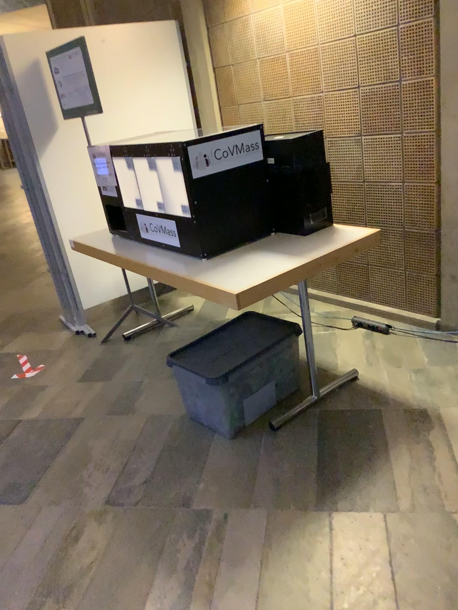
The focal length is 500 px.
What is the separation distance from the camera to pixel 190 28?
346 centimetres

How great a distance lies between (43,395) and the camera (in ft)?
9.36

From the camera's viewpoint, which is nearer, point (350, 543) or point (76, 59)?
point (350, 543)

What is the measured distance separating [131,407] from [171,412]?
0.78 ft

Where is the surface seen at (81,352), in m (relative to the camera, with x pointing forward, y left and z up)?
(3.29, 0.96, -0.35)

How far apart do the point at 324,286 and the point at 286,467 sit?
167 centimetres

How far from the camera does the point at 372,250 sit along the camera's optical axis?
293cm

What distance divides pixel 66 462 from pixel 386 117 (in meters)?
2.31

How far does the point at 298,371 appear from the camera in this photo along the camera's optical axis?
2.47 m

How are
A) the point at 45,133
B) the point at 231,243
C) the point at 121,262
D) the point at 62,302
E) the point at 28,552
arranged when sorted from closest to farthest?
the point at 28,552, the point at 231,243, the point at 121,262, the point at 45,133, the point at 62,302

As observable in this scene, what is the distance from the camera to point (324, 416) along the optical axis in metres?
2.28

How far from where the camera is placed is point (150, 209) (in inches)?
95.4

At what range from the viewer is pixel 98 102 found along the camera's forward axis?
119 inches

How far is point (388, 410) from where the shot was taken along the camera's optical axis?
2.25 meters

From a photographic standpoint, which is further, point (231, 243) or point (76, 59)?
point (76, 59)

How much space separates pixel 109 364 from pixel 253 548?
65.4 inches

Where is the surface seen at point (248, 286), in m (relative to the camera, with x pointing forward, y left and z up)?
(1.88, -0.08, 0.05)

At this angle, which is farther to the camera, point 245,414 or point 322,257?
point 245,414

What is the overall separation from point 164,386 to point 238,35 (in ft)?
7.28

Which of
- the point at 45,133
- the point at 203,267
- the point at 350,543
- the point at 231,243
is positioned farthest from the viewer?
the point at 45,133

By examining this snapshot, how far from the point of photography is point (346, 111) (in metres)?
2.79

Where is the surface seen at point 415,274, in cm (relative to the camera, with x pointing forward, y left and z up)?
(282, -104, 14)

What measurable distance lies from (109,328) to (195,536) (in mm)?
2008
